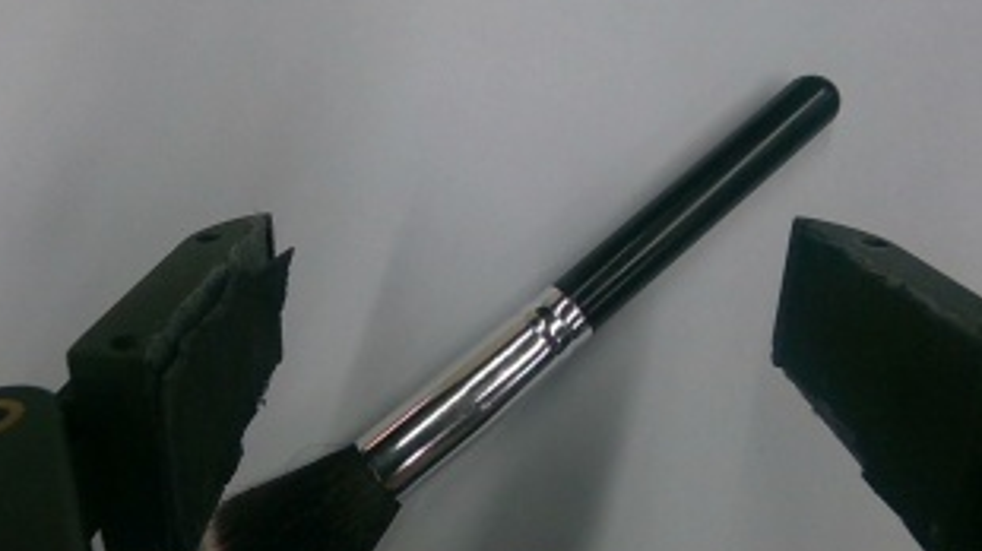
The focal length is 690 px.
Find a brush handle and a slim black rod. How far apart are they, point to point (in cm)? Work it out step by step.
Brush handle: at (448, 413), depth ≈ 12.4 cm
Slim black rod: at (657, 235), depth ≈ 13.3 cm
Difference in the image plane ≈ 5.1 cm
Depth difference = 13.3 − 12.4 = 0.9 cm
Straight-line distance = √(difference in the image plane² + depth difference²) = √(5.1² + 0.9²) = 5.2 cm
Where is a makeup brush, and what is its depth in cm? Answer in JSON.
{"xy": [299, 530], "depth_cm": 11.3}
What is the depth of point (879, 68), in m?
0.157
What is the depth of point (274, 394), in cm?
13.3
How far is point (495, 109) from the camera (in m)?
0.150
